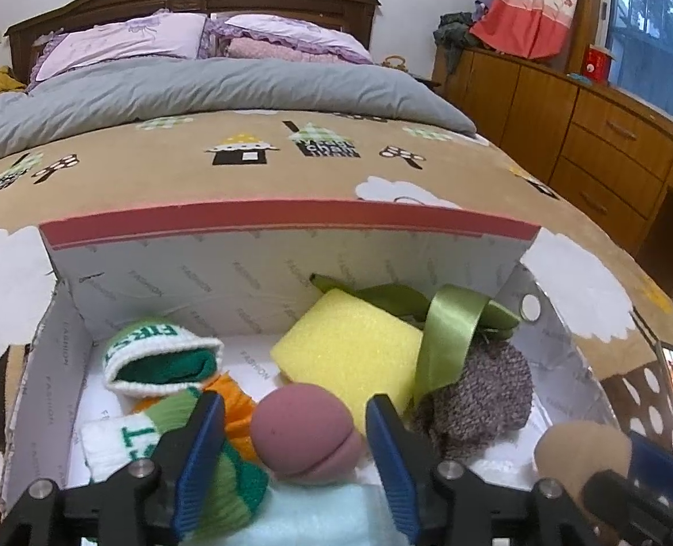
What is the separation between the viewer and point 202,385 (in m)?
0.139

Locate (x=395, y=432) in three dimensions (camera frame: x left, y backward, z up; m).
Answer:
(-0.018, -0.093, -0.045)

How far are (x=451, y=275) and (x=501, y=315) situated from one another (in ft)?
0.183

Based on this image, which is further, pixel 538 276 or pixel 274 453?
pixel 538 276

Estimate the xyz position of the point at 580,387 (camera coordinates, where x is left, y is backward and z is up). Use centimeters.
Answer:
(-14.7, -16.3, -6.1)

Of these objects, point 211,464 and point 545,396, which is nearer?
point 211,464

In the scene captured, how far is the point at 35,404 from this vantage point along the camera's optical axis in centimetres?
10.3

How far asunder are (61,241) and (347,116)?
2.553 feet

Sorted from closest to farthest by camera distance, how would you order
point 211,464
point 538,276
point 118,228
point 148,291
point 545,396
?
point 211,464
point 118,228
point 148,291
point 545,396
point 538,276

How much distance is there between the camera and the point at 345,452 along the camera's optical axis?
118 millimetres

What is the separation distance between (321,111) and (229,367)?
758 mm

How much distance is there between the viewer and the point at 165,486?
2.47 inches

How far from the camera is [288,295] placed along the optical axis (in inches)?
7.62

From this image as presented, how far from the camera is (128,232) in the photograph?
5.51 inches

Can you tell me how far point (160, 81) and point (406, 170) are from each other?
60.7cm

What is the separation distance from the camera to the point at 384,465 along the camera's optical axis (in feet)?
0.300

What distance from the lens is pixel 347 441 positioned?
121mm

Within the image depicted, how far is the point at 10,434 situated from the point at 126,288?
3.82 inches

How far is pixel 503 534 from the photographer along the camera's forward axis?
61 mm

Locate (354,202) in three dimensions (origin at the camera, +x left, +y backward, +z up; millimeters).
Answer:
(-9, -163, 33)

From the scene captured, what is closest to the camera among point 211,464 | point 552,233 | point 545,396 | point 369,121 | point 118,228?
point 211,464

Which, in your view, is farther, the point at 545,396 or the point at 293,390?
the point at 545,396

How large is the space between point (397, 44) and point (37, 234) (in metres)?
2.241
